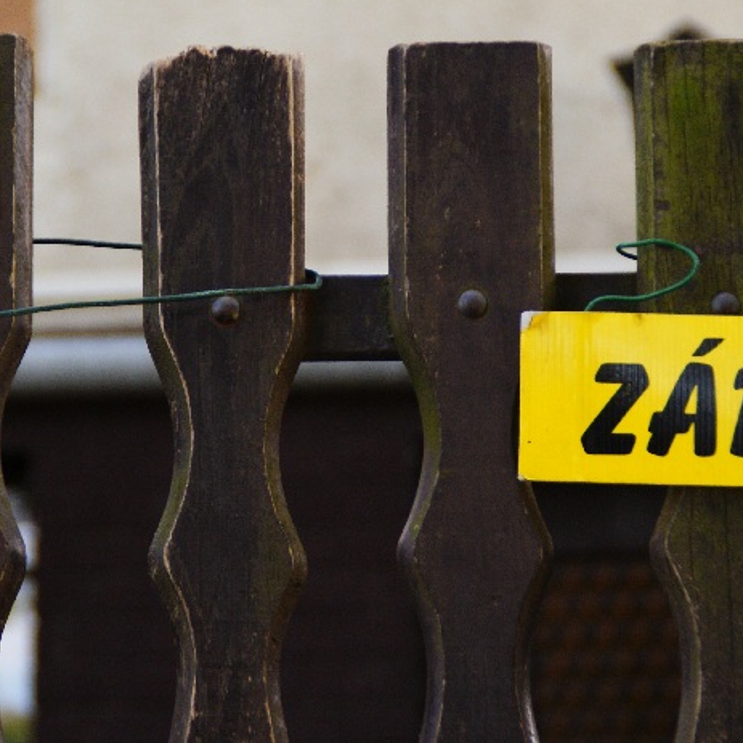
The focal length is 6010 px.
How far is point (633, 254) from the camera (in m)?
3.760
